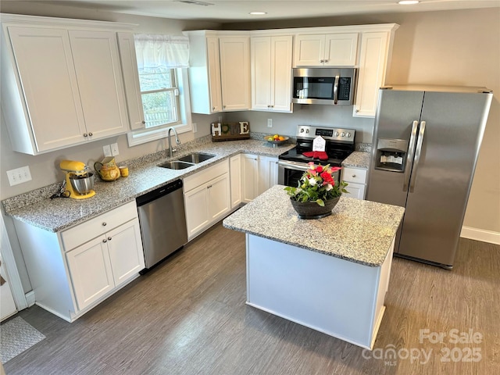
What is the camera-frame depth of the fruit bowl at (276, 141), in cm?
448.8
